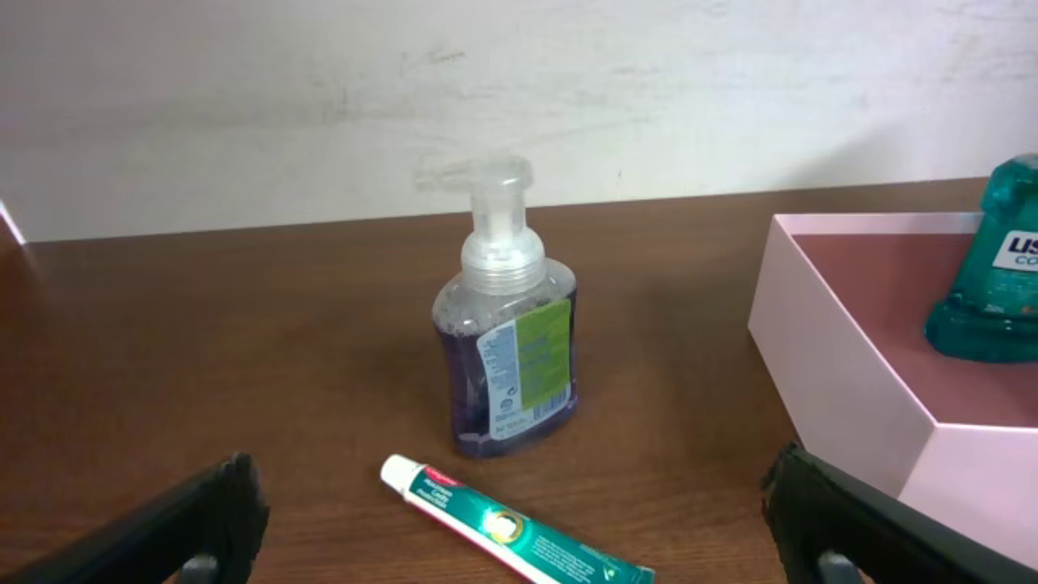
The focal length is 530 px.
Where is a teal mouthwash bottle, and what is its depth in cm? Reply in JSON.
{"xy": [982, 325], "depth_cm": 32.5}
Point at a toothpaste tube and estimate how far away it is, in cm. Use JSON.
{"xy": [549, 558], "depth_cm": 23.8}
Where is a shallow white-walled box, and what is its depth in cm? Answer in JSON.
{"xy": [917, 416], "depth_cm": 19.1}
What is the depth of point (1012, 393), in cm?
32.5
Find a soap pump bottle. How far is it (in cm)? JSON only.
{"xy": [506, 302], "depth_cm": 25.6}
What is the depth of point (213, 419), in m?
0.346
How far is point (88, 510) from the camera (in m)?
0.290
